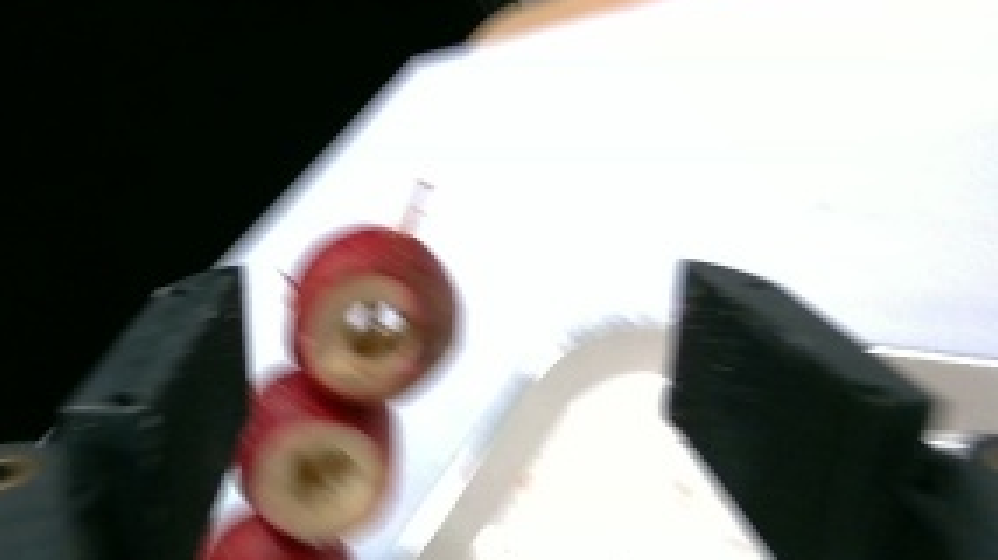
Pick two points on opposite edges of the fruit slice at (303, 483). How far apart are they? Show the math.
True size ≈ 2.5 cm
Edges: (285, 529), (337, 403)
Apparent size = sqrt((337 - 285)^2 + (529 - 403)^2) = 136 px
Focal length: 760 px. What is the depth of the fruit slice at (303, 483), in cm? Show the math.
Depth = focal length * true size / apparent size = 760 * 2.5 / 136 = 14.0 cm
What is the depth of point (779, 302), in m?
0.085
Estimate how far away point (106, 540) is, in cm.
7.3
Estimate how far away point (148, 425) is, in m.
0.072
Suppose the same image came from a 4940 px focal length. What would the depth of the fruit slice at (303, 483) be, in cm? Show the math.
Depth = focal length * true size / apparent size = 4940 * 2.5 / 136 = 90.8 cm
